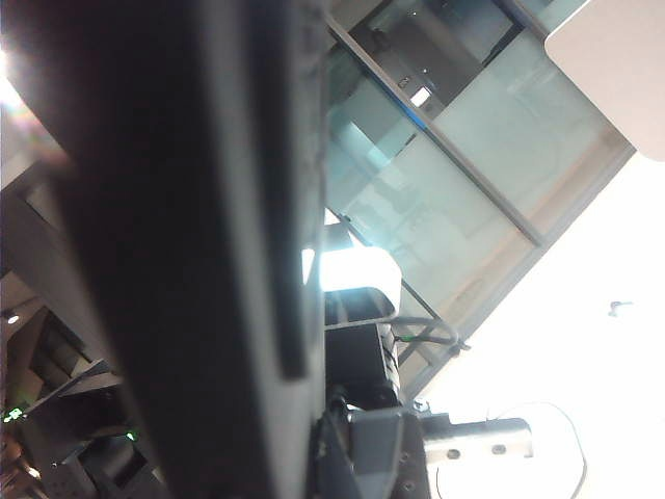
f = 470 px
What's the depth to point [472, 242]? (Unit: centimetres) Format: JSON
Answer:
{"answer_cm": 312.6}
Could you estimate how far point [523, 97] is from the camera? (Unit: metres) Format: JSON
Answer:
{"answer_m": 3.234}
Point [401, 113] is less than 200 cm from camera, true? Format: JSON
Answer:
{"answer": false}
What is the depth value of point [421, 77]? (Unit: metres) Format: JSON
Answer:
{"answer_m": 3.197}
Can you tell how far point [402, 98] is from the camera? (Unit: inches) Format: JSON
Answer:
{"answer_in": 124.4}
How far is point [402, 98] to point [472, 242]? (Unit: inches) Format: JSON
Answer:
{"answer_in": 42.0}
